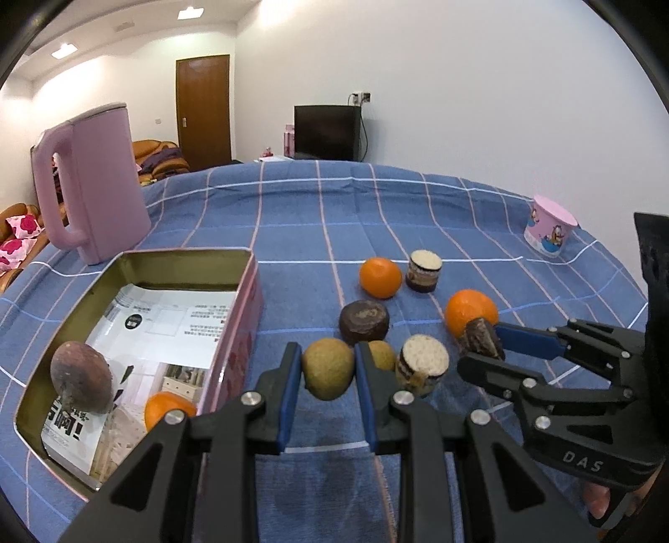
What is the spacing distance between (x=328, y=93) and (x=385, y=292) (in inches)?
81.13

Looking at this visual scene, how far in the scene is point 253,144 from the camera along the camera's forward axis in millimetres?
3090

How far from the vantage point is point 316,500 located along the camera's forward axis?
9.7 cm

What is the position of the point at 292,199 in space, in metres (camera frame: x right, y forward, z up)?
(-0.051, 0.363, 0.127)

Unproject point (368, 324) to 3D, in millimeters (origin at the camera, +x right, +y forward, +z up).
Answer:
(28, 173, -27)

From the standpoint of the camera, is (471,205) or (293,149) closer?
(471,205)

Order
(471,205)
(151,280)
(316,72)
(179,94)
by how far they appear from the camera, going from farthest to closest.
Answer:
(179,94) → (316,72) → (471,205) → (151,280)

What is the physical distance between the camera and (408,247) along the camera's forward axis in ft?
0.995

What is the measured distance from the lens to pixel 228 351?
129mm

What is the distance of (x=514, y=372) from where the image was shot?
3.90 inches

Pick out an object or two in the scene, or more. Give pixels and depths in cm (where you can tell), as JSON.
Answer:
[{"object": "purplish fruit", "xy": [82, 382]}, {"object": "green-brown fruit", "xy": [328, 366], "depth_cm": 10.6}, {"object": "blue checked cloth", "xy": [293, 234], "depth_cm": 31.1}, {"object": "orange", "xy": [162, 402], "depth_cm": 10.4}, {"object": "open pink tin", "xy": [247, 318], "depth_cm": 16.4}]

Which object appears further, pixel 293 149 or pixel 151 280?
pixel 293 149

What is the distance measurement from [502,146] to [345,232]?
108.1 cm

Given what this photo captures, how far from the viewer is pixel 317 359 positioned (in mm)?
108

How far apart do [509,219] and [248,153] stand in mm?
3783

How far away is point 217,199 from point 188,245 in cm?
11.2

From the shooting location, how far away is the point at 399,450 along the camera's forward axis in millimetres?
67

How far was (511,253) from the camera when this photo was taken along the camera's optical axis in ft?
1.032
